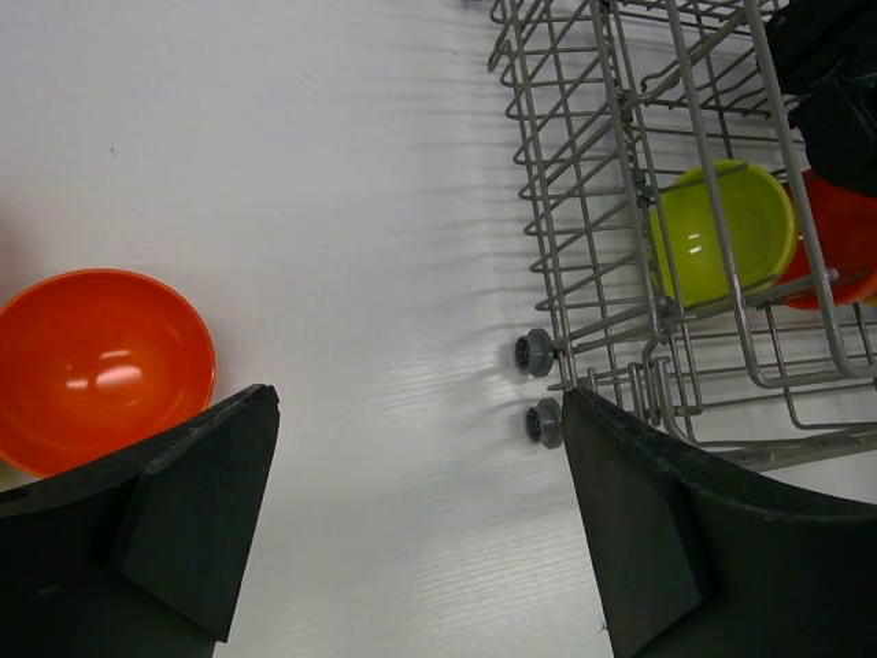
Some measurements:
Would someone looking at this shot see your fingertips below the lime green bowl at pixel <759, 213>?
yes
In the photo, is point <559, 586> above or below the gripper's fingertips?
below
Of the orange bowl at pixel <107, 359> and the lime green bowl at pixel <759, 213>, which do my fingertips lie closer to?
the orange bowl
